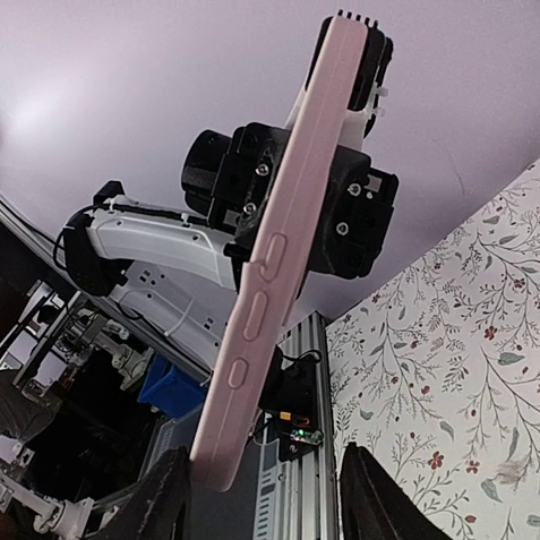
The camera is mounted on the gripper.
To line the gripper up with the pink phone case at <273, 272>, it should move 0.1 inches right and 1.9 inches up.
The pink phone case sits 3.6 inches from the camera.
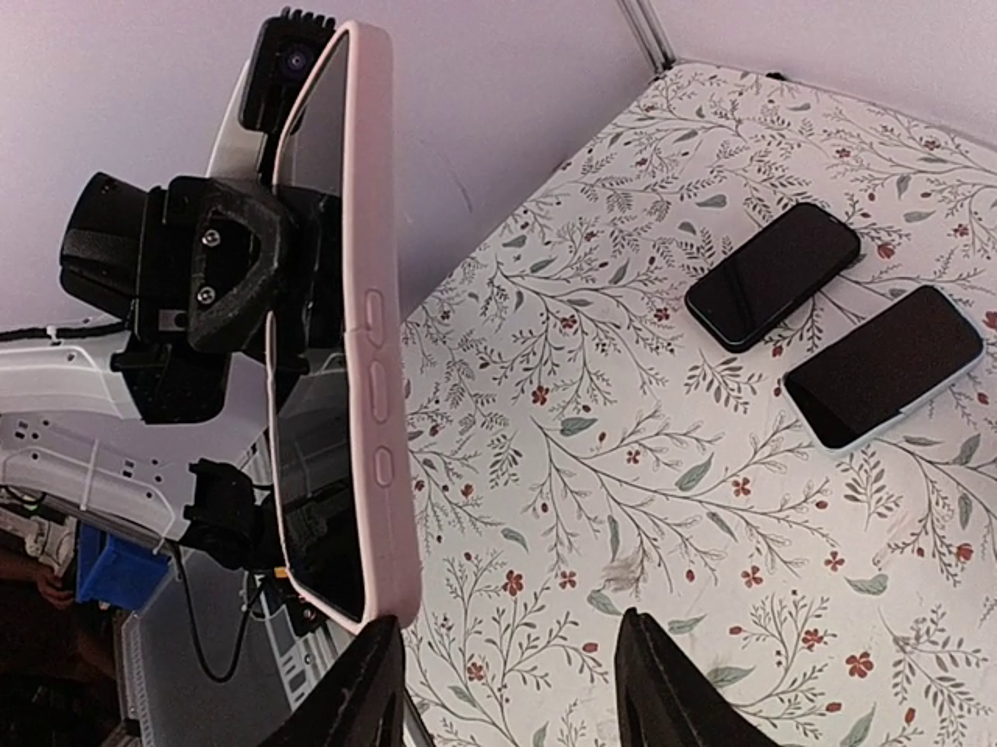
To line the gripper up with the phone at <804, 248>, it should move 9.6 inches right and 0.7 inches up.
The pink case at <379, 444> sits 3.8 inches from the camera.
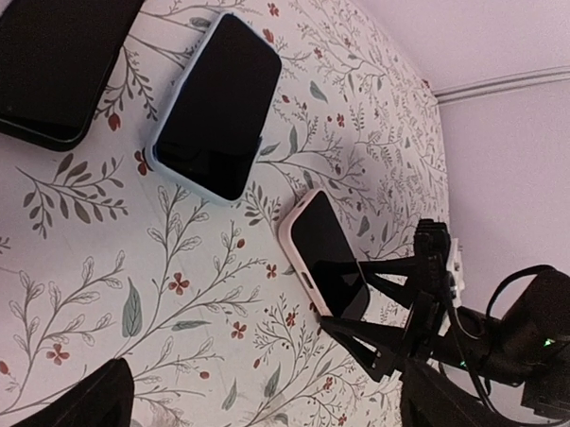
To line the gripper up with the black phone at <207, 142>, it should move 1.5 inches left and 1.8 inches up.
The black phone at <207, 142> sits 7.9 inches from the camera.
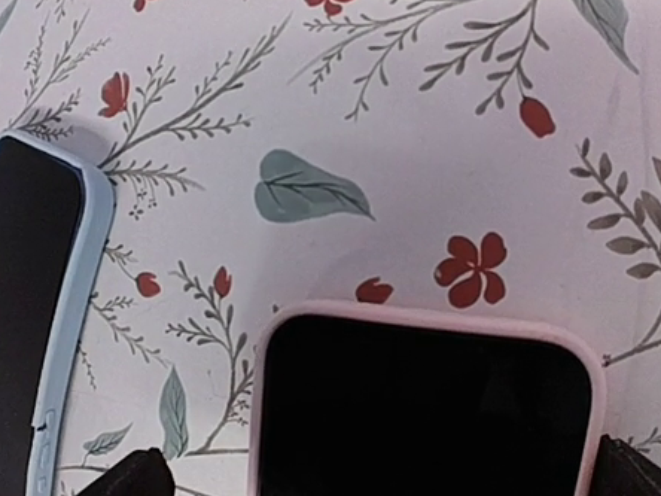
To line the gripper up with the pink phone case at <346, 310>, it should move 0.3 inches left and 0.8 inches up.
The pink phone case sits 4.5 inches from the camera.
